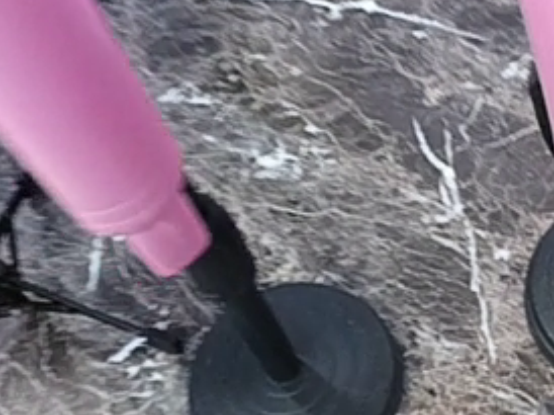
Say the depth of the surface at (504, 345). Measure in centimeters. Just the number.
33.3
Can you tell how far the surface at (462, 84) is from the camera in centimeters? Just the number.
44.5
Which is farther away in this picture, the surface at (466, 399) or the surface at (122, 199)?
surface at (466, 399)
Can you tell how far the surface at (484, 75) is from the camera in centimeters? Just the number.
44.3
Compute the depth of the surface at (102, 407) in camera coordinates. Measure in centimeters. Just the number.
36.9
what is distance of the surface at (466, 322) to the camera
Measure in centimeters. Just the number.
34.7
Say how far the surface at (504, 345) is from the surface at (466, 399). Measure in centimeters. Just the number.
3.4
